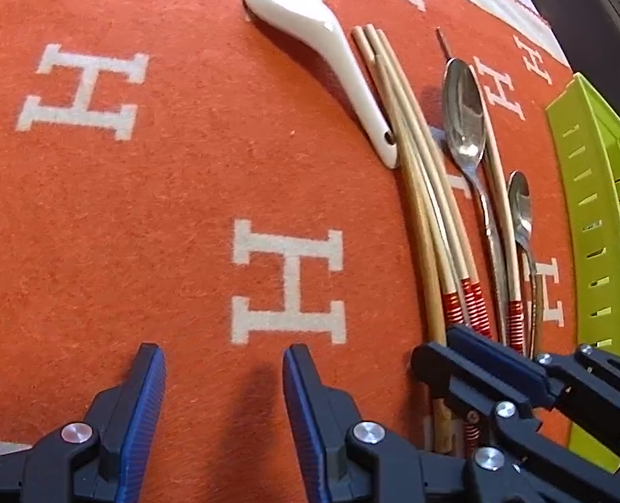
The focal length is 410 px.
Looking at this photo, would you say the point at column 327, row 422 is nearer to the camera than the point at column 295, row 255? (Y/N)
Y
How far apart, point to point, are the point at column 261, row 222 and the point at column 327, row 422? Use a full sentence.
The distance of the point at column 261, row 222 from the point at column 327, row 422 is about 8.7 cm.
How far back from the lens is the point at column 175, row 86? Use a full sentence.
The distance between the camera and the point at column 175, row 86 comes out to 15.4 cm.
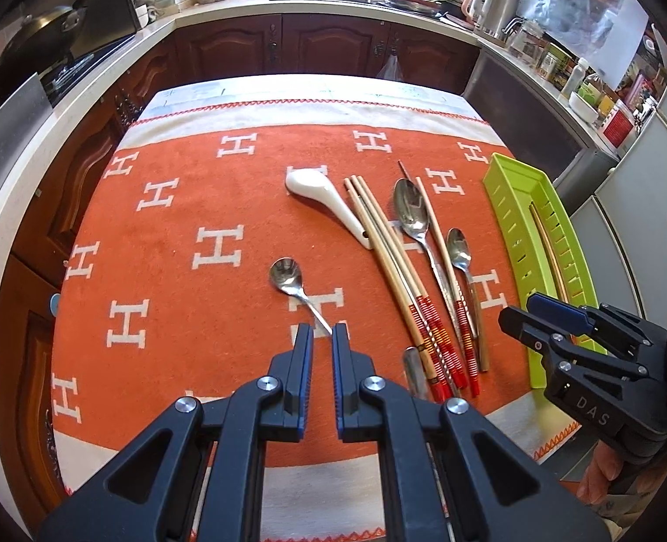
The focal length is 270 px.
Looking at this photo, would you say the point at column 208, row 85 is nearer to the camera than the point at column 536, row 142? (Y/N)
Y
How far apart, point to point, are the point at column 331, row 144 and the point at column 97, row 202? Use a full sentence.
The distance of the point at column 331, row 144 from the point at column 97, row 202 is about 31.8 cm.
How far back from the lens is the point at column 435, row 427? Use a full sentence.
The distance between the camera and the point at column 435, row 427 comes out to 6.6 cm.
